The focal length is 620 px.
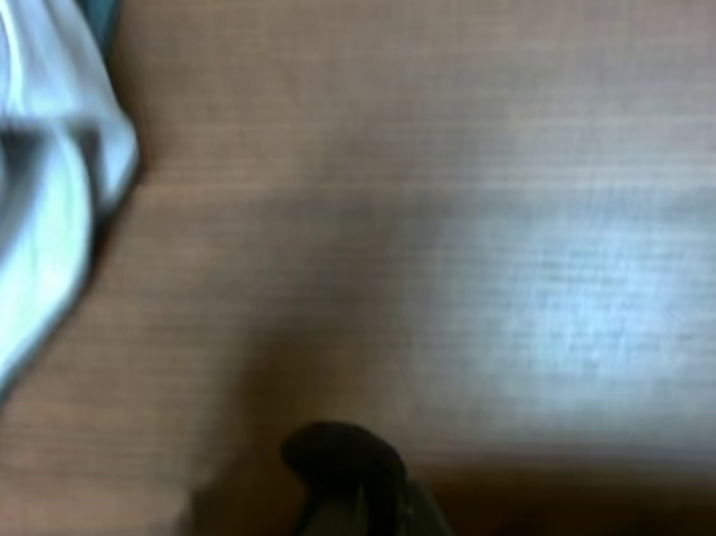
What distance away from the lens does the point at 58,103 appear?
0.145 metres

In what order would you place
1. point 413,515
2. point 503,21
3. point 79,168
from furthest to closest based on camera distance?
point 503,21 → point 79,168 → point 413,515

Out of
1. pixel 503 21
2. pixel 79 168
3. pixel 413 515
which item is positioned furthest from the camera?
pixel 503 21

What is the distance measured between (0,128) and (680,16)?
0.186 meters

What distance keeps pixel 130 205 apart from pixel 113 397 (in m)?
0.060

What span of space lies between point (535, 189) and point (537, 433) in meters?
0.071

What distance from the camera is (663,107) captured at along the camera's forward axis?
177mm

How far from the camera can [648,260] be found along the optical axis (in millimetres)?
174

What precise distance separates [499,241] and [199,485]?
117mm

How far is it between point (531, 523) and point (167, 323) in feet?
0.408

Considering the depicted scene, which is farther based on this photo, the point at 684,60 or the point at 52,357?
the point at 52,357

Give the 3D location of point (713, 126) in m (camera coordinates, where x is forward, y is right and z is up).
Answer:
(0.175, 0.103, 0.041)

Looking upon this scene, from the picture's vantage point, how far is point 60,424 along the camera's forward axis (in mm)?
197

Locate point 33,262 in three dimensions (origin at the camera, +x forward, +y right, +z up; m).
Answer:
(0.177, -0.090, 0.001)

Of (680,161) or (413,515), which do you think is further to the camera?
(680,161)

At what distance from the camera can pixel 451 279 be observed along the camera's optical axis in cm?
18.3

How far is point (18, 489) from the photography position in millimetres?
198

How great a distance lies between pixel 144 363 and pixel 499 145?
0.127m

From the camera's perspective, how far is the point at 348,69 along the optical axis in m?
0.192

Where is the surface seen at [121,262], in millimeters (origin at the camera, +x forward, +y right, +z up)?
(198, -74, 2)

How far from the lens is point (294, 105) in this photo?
19.4 centimetres

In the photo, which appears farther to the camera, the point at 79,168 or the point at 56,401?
the point at 56,401

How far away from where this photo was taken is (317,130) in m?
0.192
